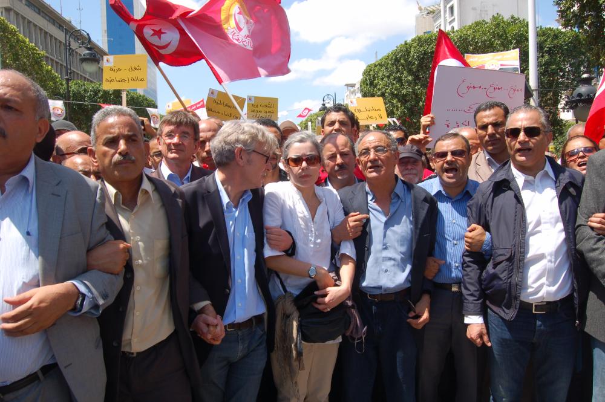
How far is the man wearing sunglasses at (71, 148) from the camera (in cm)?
376.4
